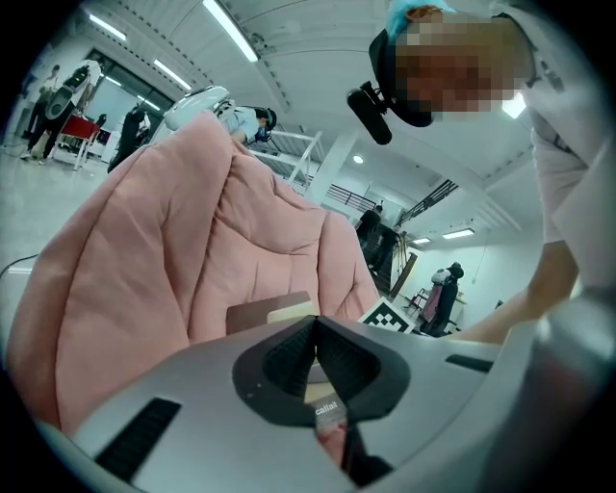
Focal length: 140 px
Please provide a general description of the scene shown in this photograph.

The photograph is a wide-angle view from a gripper inside a bright indoor space with white walls and ceiling lights. A large padded pink item resembling a seat fills much of the left and centre, and a person wearing head-mounted equipment leans in from the upper right. Several other people and pieces of equipment are visible in the background.

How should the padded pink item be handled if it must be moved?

It should be grasped gently and without dragging, so that the soft covering is not snagged or torn.

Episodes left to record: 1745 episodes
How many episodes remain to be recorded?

1745 episodes

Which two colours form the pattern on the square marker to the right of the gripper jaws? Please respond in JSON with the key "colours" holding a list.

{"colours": ["black", "white"]}

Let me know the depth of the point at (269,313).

about 267 millimetres

